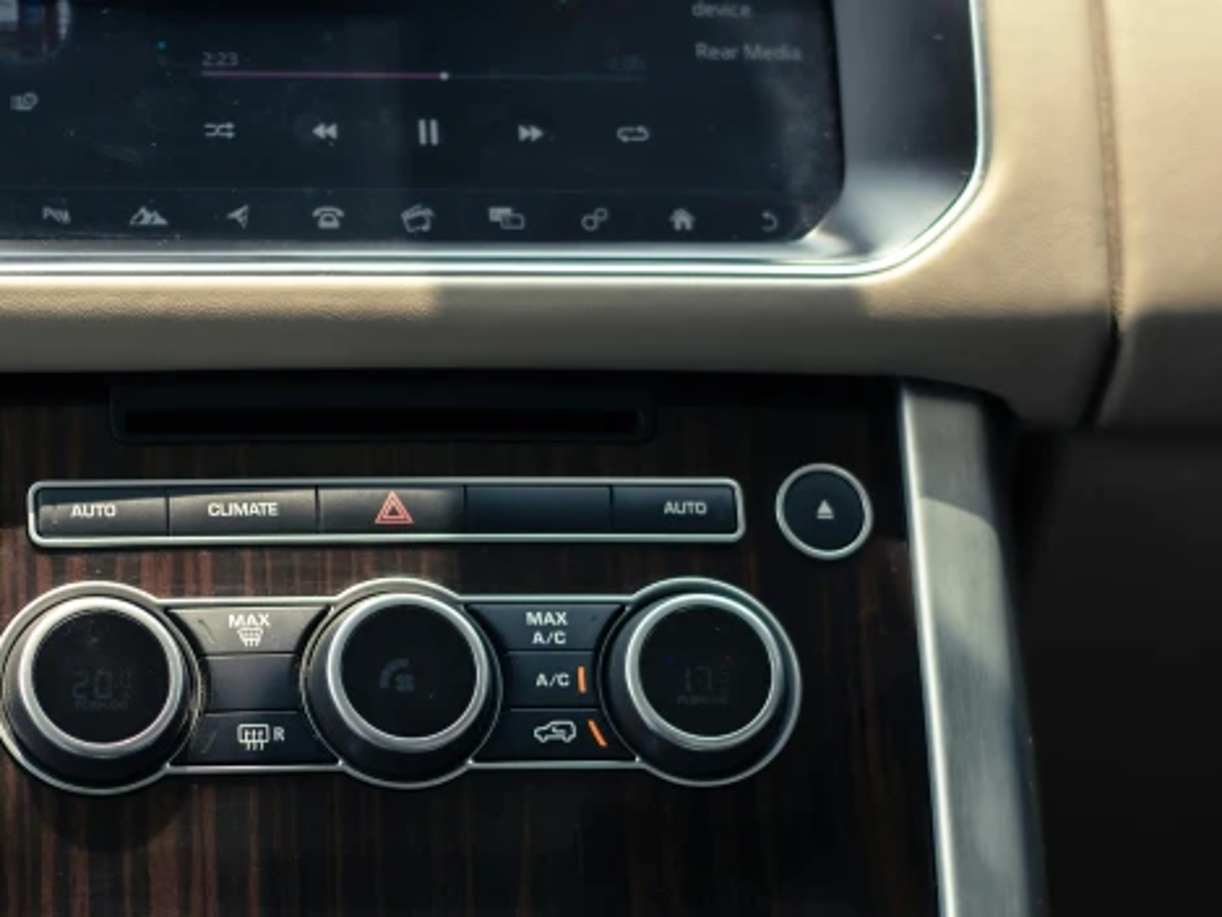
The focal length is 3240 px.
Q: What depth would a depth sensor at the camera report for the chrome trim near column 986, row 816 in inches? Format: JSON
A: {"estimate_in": 33}
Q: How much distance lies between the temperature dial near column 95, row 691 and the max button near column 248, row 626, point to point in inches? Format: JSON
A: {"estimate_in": 2}
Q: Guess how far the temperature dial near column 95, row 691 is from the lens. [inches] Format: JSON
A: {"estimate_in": 31}
